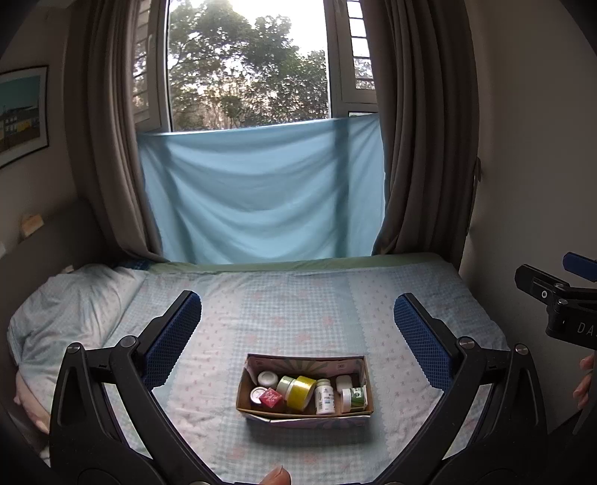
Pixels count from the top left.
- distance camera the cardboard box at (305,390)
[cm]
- 44.6 centimeters.
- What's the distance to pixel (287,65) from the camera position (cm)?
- 90.5 centimeters.
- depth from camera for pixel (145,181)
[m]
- 1.063 meters.
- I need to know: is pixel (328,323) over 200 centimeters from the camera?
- No.
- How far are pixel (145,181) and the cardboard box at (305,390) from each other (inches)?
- 49.2 inches.
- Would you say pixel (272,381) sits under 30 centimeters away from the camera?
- No.
